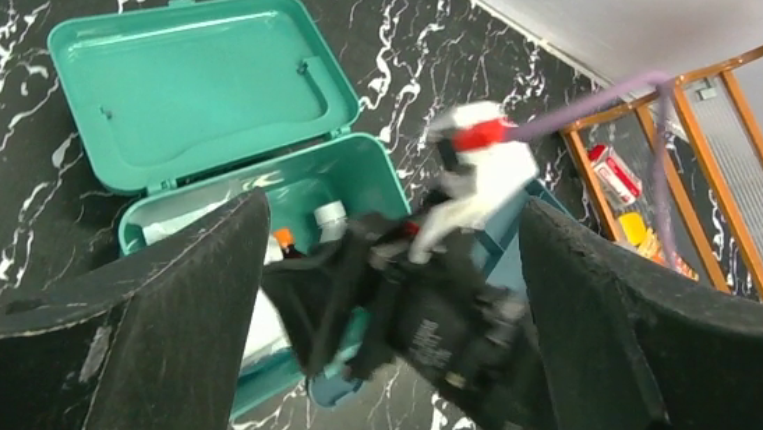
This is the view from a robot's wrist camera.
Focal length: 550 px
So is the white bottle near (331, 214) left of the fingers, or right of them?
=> left
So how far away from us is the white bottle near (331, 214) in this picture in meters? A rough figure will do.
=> approximately 0.52 m
